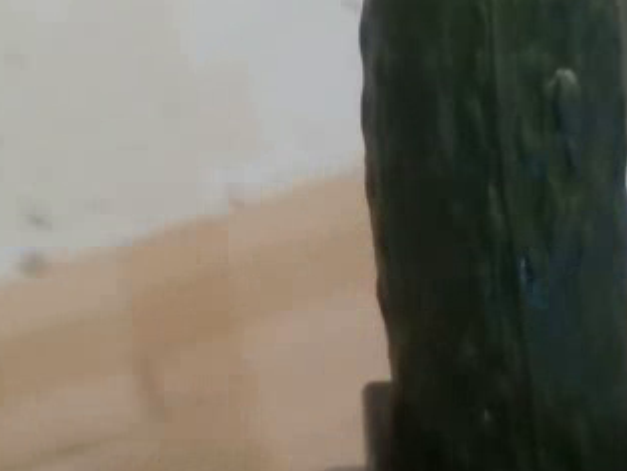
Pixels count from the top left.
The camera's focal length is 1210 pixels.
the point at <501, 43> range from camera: 14.0 centimetres.
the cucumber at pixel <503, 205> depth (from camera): 14.2 centimetres.
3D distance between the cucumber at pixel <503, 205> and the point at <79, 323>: 32.9 centimetres.
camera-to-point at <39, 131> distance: 48.7 centimetres.
